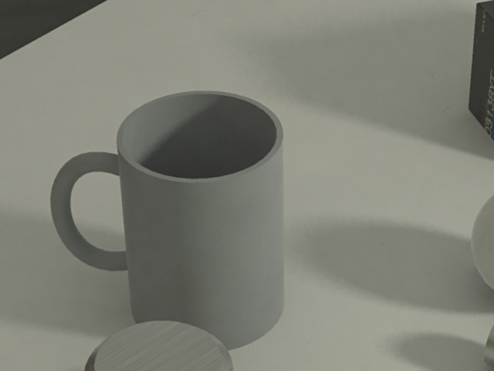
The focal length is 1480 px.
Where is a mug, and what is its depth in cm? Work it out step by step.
Location: (193, 224)
Edges: (53, 221), (283, 220)
Apparent size = √((283 - 53)² + (221 - 220)²) = 230 px
True size ≈ 11.5 cm
Distance = focal length × true size / apparent size = 1480 × 11.5 / 230 = 74.0 cm
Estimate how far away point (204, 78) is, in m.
0.94
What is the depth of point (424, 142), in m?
0.88
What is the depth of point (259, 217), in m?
0.69
